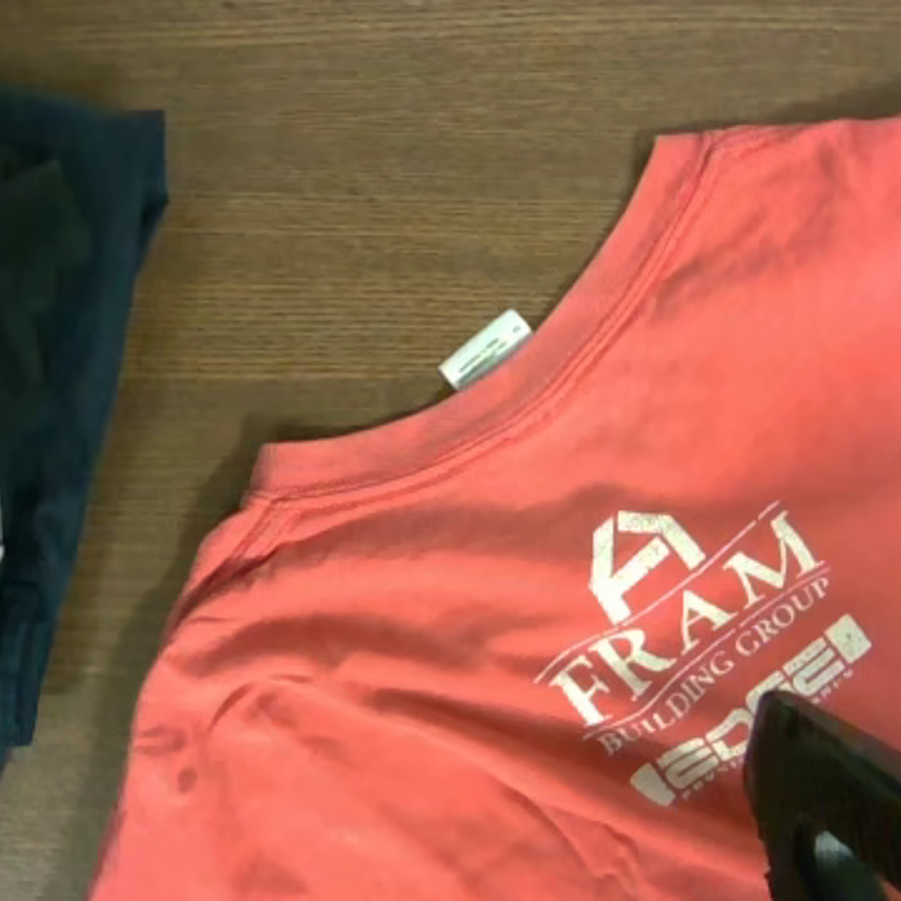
Given the gripper's current pointing direction, how far ahead of the fingertips is the shirt at (789, 479) in m?
Answer:
0.177 m
Give the horizontal offset in the image from the fingertips to the shirt at (789, 479). Answer in m.
Answer:
0.150 m to the right
